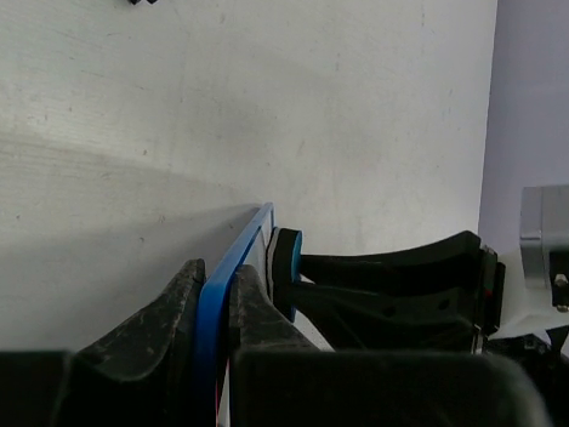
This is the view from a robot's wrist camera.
(1) The spot at (456, 324) vs the spot at (222, 1): is the first one farther from the camera? Write 1 for yes and 0 for no.
Solution: 0
(2) what depth is the spot at (354, 231) at
Report lengths in cm.
Solution: 50.6 centimeters.
(3) Depth reading at the spot at (163, 176) in cm?
Solution: 30.8 centimeters.
